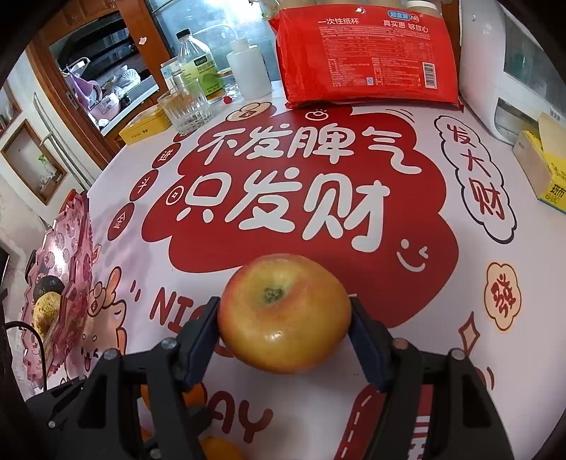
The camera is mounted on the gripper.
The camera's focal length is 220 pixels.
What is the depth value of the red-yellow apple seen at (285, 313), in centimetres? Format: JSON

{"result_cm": 8.4}

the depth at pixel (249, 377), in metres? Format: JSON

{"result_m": 0.121}

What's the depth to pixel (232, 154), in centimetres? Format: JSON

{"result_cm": 24.7}

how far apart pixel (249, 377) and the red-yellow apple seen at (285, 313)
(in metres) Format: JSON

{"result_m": 0.074}

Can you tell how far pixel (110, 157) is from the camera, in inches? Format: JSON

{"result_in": 33.7}

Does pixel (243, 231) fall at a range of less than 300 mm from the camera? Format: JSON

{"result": true}

